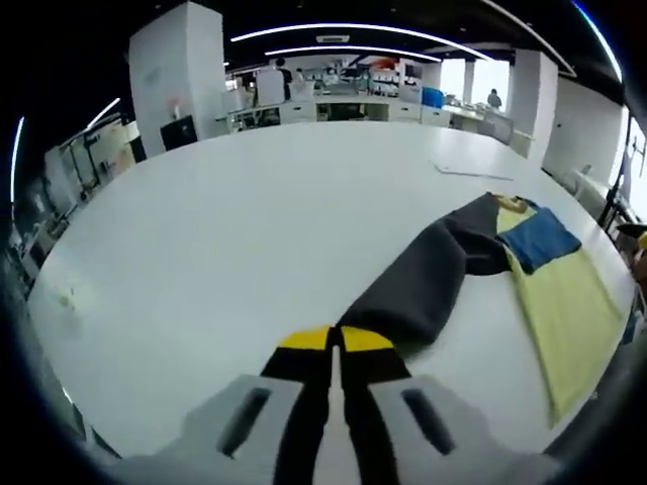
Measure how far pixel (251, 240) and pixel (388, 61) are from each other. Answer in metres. Somewhere around 6.971 m.
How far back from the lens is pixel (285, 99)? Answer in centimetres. Pixel (285, 99) sits about 199.2 cm away.
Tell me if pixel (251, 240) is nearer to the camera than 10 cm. No
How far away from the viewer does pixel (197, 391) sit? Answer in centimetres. I'd say 13.1 cm.
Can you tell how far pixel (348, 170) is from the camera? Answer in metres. About 0.455 m.
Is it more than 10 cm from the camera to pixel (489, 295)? Yes
